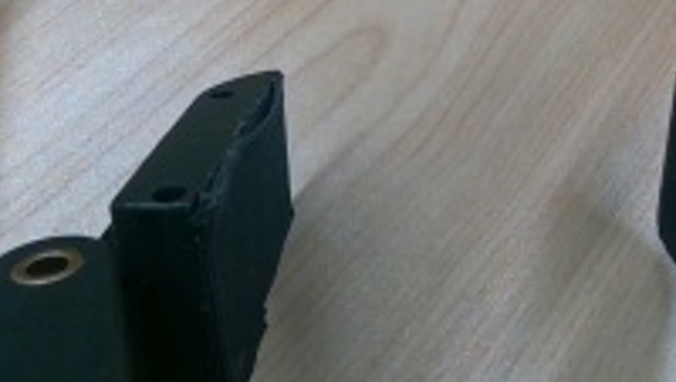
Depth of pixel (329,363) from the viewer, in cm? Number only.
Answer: 10
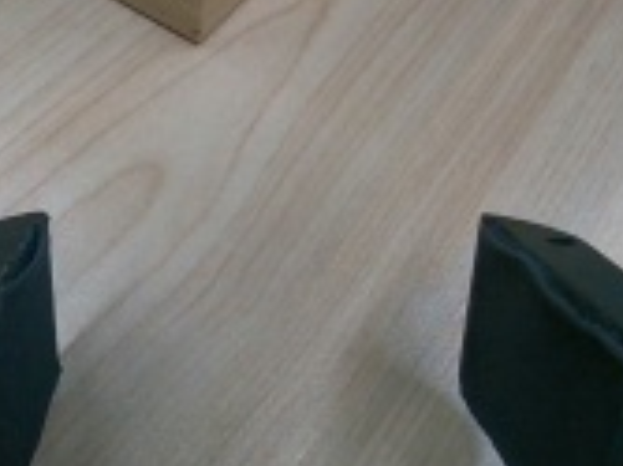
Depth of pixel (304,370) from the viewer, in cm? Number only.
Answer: 11
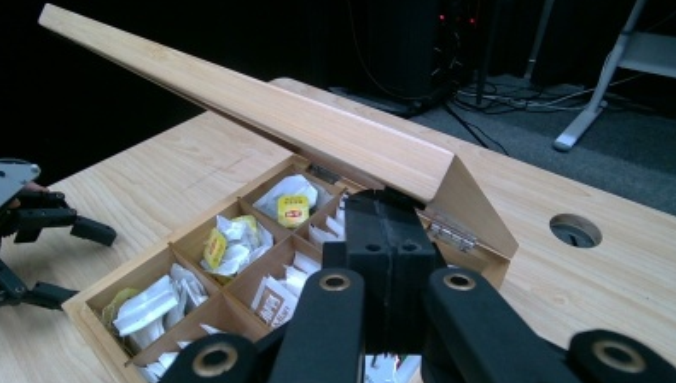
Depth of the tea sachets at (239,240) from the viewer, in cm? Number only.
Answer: 31
